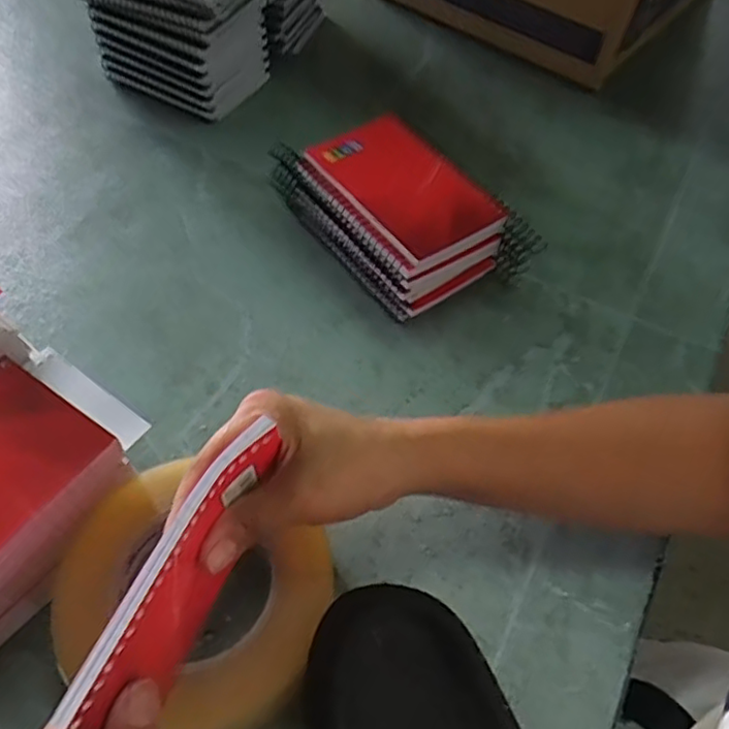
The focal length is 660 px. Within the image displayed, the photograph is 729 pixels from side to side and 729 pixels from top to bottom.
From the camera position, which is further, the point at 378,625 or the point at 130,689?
the point at 378,625

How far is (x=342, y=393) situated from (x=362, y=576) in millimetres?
121

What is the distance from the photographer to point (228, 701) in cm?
29.4

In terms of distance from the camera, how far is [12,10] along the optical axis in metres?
0.707

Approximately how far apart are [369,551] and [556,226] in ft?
0.963

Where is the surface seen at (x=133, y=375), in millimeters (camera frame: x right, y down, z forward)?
(-154, 7, 438)

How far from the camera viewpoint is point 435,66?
64.5 cm

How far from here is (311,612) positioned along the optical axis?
1.047 ft

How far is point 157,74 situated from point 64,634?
480mm

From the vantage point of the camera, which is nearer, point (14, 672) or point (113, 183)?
point (14, 672)

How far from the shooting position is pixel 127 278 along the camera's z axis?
1.597ft

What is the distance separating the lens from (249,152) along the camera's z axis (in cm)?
55.9

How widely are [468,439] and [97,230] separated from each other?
1.185 ft

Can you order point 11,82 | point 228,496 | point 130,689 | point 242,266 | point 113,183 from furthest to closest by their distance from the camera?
point 11,82, point 113,183, point 242,266, point 228,496, point 130,689

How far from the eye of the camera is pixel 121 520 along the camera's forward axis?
33.3 centimetres

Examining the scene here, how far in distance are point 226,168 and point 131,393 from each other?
0.737 feet

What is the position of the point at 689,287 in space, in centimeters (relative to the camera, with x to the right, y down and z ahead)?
(24.6, -5.8, 49.7)

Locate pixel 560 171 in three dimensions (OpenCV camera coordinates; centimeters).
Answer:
(16.3, -16.0, 54.6)

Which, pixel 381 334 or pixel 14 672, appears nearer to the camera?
pixel 14 672

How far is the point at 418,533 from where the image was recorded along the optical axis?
38.1 centimetres

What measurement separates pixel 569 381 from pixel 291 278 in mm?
211

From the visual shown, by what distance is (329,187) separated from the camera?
0.449 metres

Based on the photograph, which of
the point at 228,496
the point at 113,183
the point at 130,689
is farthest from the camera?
the point at 113,183
